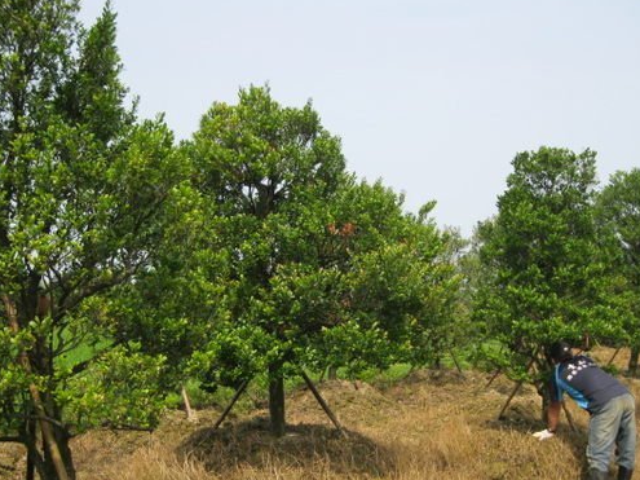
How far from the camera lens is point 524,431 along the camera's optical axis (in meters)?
12.9

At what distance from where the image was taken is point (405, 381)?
22.8 meters

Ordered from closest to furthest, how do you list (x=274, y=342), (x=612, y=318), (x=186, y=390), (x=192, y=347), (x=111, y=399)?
1. (x=111, y=399)
2. (x=192, y=347)
3. (x=274, y=342)
4. (x=612, y=318)
5. (x=186, y=390)

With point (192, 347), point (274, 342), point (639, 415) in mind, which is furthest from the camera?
point (639, 415)

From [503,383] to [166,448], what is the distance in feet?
44.8

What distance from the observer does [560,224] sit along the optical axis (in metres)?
12.5

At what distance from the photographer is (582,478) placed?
10297 mm

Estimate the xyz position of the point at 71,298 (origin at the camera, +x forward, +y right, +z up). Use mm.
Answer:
(7454, -2972, -696)

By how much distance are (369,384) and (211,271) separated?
13294 mm

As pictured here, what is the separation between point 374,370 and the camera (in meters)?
9.84

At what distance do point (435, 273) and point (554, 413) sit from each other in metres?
2.99

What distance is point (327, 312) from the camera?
10.1 m

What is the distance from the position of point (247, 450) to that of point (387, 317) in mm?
3425

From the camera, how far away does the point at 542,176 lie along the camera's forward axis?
526 inches

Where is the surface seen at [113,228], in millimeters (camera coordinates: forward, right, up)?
(7048, -2331, 131)

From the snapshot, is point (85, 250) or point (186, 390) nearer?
point (85, 250)

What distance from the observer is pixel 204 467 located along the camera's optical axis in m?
10.4

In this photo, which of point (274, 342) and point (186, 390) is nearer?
point (274, 342)

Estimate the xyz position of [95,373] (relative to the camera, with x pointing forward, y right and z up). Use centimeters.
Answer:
(700, -253, -150)

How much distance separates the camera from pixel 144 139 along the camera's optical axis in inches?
276

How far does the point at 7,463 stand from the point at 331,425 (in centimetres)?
658

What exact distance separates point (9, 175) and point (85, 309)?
184 centimetres

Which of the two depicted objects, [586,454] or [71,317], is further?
[586,454]
